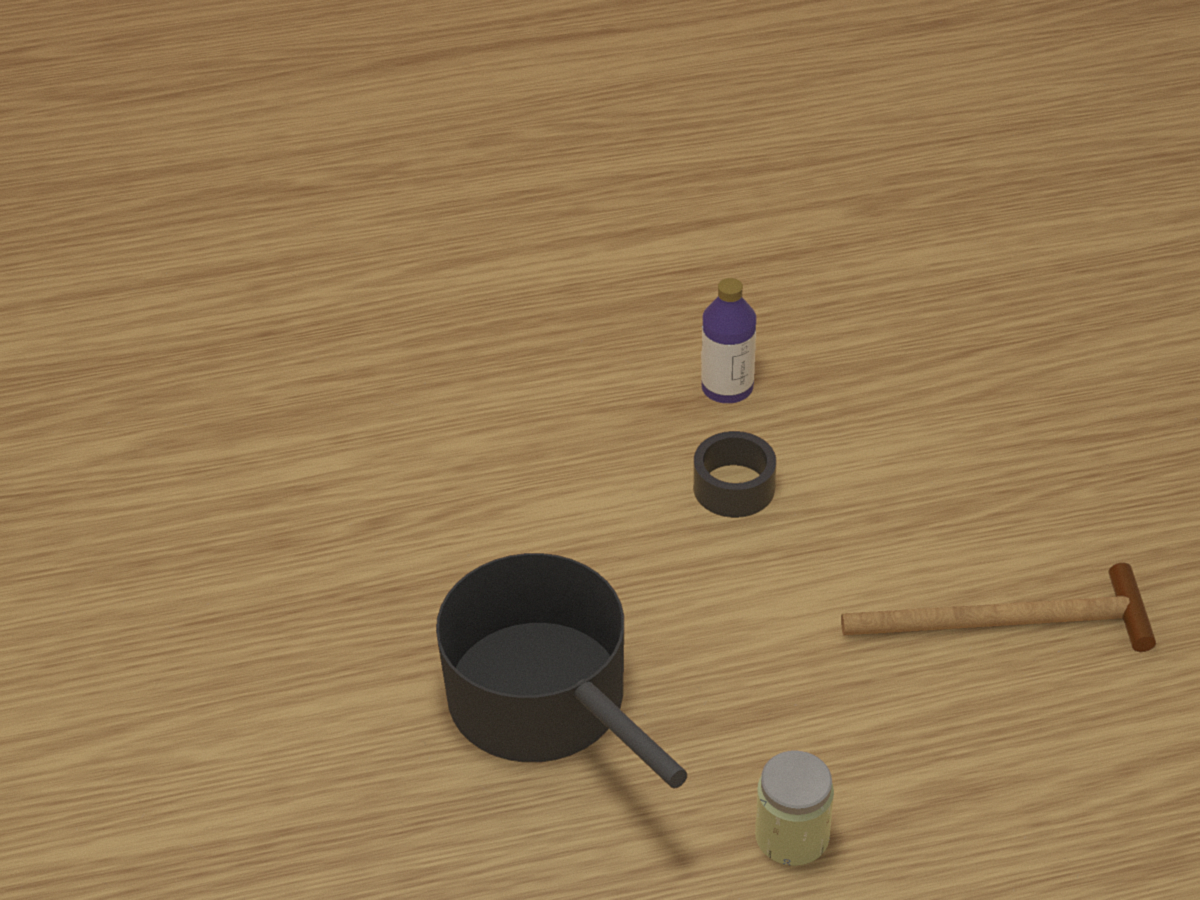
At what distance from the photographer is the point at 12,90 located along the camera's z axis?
3.049 meters

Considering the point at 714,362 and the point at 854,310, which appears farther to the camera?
the point at 854,310

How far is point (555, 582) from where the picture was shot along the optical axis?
222.5cm

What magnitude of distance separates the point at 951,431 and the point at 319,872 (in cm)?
95.3

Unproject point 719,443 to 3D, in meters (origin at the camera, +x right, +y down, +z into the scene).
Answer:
(0.143, -0.008, 2.418)

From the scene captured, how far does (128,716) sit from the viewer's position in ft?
7.214

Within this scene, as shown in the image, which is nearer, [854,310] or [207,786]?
[207,786]

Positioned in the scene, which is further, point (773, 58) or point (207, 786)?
point (773, 58)

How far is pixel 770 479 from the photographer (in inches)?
93.42

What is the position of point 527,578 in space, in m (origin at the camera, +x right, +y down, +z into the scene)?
(-0.080, 0.142, 2.224)

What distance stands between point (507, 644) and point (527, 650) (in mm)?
24

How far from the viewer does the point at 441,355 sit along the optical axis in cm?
260.4

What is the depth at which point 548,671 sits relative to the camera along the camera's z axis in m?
2.225

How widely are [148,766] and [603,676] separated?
1.639 feet

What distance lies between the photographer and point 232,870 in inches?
80.93

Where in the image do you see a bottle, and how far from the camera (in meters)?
(728, 345), 2.458 meters

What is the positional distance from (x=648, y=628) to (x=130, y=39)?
4.734ft

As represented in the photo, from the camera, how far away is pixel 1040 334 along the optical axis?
260.6 centimetres
